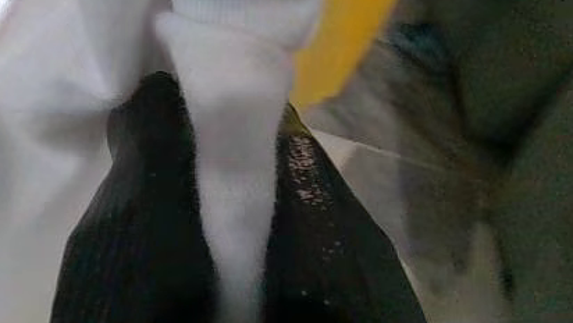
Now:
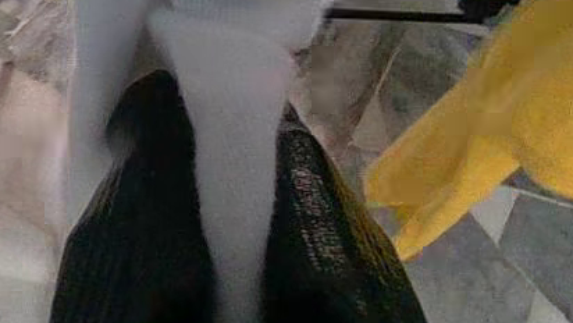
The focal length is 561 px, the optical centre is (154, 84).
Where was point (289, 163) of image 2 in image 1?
on the gripper
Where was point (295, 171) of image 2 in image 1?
on the gripper
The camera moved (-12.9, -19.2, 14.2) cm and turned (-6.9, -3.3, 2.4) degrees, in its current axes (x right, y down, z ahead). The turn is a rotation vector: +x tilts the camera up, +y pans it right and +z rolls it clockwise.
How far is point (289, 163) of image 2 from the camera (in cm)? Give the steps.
Same point in image 1: it moves with the camera, so can't triangulate
Estimated depth ≈ 6.4 cm
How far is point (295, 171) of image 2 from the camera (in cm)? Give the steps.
Same point in image 1: it moves with the camera, so can't triangulate
Estimated depth ≈ 6.3 cm
